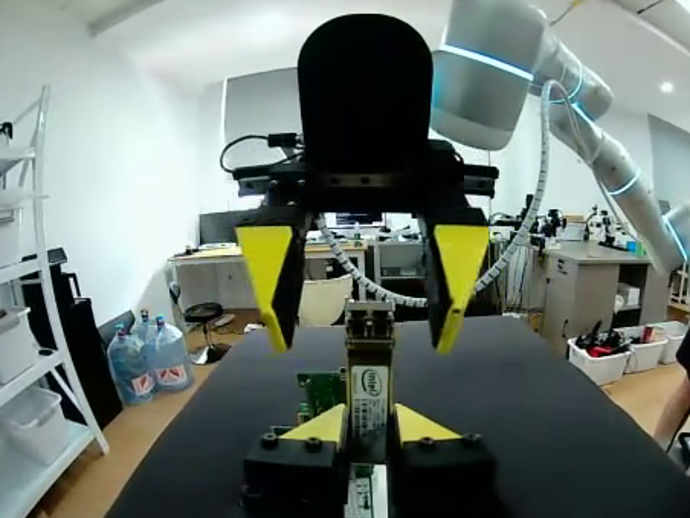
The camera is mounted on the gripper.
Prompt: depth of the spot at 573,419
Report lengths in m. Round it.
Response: 0.32

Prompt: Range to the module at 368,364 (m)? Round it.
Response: 0.11

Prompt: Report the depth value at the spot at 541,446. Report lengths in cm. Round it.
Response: 29

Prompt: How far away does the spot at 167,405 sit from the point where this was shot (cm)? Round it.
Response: 156

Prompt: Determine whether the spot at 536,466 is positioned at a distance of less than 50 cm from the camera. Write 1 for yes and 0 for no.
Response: 1

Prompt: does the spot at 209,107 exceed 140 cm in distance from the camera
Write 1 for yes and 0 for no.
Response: 1

